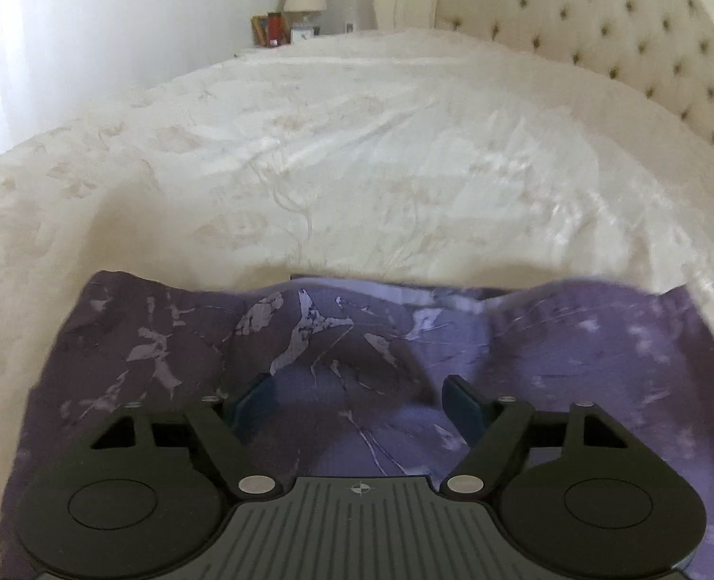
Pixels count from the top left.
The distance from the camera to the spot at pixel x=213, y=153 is 33 cm.
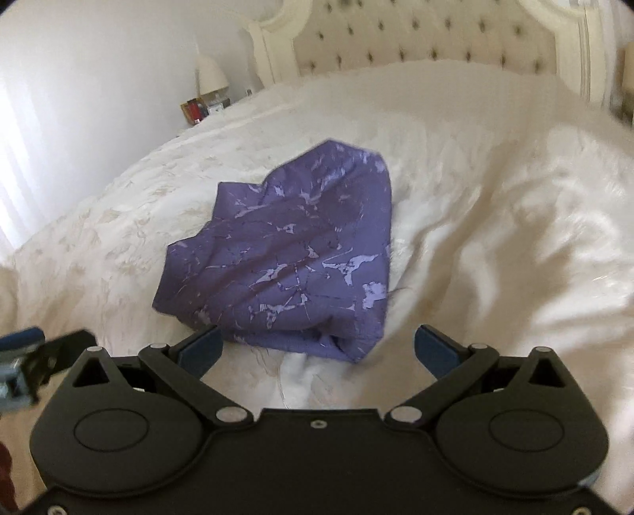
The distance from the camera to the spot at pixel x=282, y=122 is 79 cm.
